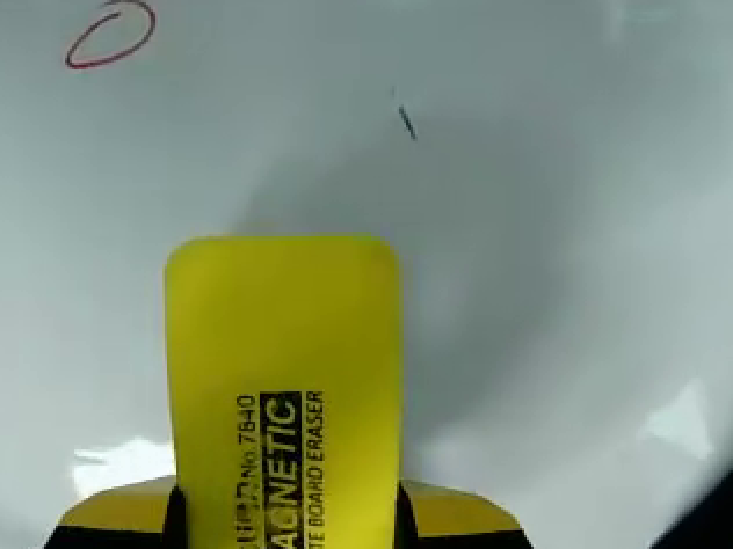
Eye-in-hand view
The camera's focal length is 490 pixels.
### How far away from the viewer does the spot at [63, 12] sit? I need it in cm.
Around 13.9 centimeters.

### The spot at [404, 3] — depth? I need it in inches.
6.2 inches.

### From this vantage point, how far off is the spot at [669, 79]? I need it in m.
Its depth is about 0.172 meters.

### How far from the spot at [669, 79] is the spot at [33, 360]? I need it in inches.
It comes to 10.7 inches.

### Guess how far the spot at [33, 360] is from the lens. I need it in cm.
It's about 13.2 centimeters away.

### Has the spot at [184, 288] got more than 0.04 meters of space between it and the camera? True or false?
true

